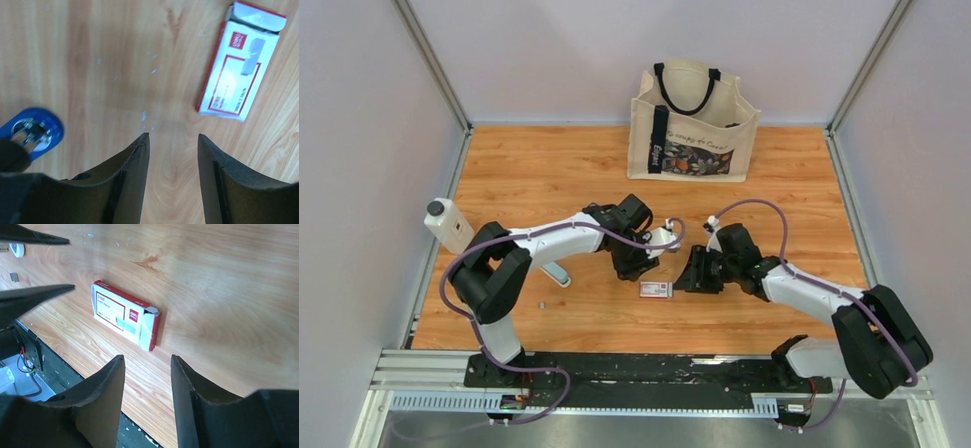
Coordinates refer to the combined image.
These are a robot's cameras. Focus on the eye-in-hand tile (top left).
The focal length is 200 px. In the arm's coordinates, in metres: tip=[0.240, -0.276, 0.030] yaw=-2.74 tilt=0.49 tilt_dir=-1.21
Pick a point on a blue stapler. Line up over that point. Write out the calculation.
Blue stapler: pixel (29, 133)
Going straight down, the gripper lands at: (172, 123)
Offset right in the picture ~ -0.108 m
Offset up in the picture ~ 0.000 m
Picture right, in the arm's axes = (cos(yaw), sin(yaw)) = (cos(-2.74), sin(-2.74)) = (-0.920, -0.391)
Picture up, in the arm's axes = (-sin(yaw), cos(yaw)) = (0.391, -0.920)
Move = offset right * picture right + offset up * picture up = -0.108 * (-0.920, -0.391) + 0.000 * (0.391, -0.920) = (0.099, 0.042) m
Goal = tip + move = (0.240, -0.276) + (0.099, 0.042) = (0.339, -0.234) m
Length of the move = sqrt(0.099**2 + 0.042**2) = 0.108 m
Lined up before moving (within 0.02 m)? 0.108 >= 0.02, so no
